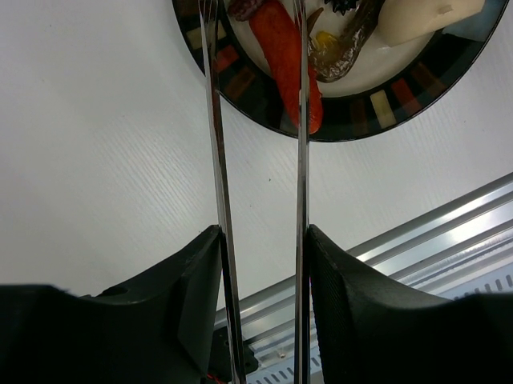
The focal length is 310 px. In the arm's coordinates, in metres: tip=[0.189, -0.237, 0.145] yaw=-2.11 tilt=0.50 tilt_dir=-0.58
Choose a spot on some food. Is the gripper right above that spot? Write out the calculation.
Food: pixel (405, 19)
Where the gripper would land: (261, 158)
Offset right in the picture ≈ 0.086 m
Offset up in the picture ≈ 0.100 m
Picture right, in the arm's axes = (cos(yaw), sin(yaw)) = (cos(-2.11), sin(-2.11)) = (-0.513, -0.858)
Picture up, in the arm's axes = (-sin(yaw), cos(yaw)) = (0.858, -0.513)
Move = offset right × picture right + offset up × picture up = 0.086 × (-0.513, -0.858) + 0.100 × (0.858, -0.513) = (0.042, -0.125) m
Target = tip + move = (0.189, -0.237) + (0.042, -0.125) = (0.231, -0.362) m
Distance to move = √(0.042² + (-0.125)²) = 0.132 m
Lined up (within 0.02 m)? 0.132 ≥ 0.02, so no
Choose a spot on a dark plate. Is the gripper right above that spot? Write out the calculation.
Dark plate: pixel (362, 115)
Where the gripper would land: (261, 158)
Offset right in the picture ≈ 0.079 m
Offset up in the picture ≈ 0.040 m
Picture right, in the arm's axes = (cos(yaw), sin(yaw)) = (cos(-2.11), sin(-2.11)) = (-0.513, -0.858)
Picture up, in the arm's axes = (-sin(yaw), cos(yaw)) = (0.858, -0.513)
Move = offset right × picture right + offset up × picture up = 0.079 × (-0.513, -0.858) + 0.040 × (0.858, -0.513) = (-0.006, -0.088) m
Target = tip + move = (0.189, -0.237) + (-0.006, -0.088) = (0.183, -0.325) m
Distance to move = √((-0.006)² + (-0.088)²) = 0.088 m
Lined up (within 0.02 m)? 0.088 ≥ 0.02, so no
